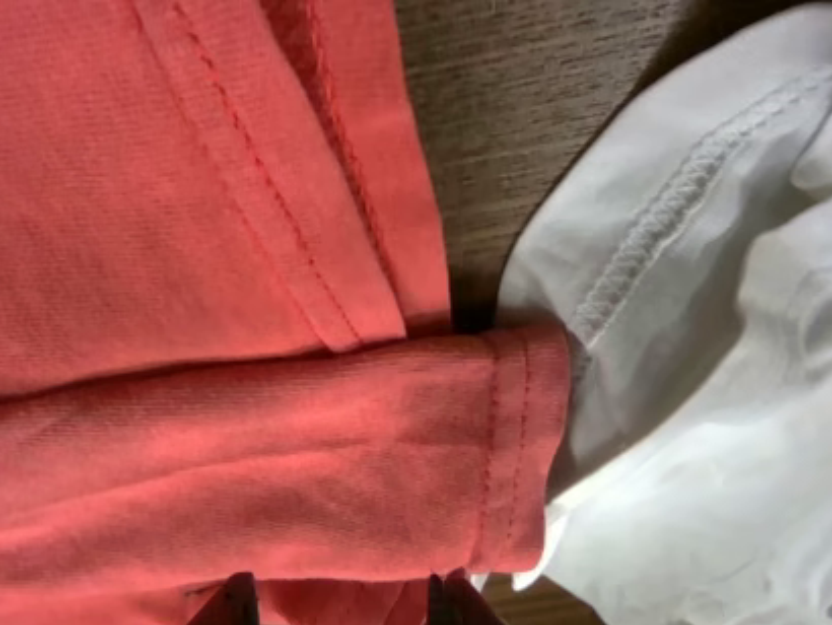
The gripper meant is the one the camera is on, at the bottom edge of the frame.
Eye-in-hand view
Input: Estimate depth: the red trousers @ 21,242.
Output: Roughly 10.1 cm from the viewpoint.
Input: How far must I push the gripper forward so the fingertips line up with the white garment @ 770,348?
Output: 3.2 cm ahead.
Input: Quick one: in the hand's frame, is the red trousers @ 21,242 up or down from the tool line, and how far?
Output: 4.6 cm up relative to the gripper axis.
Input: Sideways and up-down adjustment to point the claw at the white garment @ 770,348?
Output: 7.0 cm right and 2.7 cm up.
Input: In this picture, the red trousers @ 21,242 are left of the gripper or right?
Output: Easy: left.
